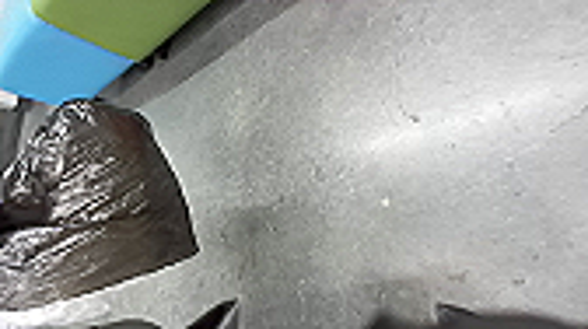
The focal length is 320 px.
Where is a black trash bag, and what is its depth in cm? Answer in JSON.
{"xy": [96, 225], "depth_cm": 45.9}
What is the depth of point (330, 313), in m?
0.656
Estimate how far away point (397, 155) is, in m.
0.633
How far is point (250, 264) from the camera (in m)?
0.816
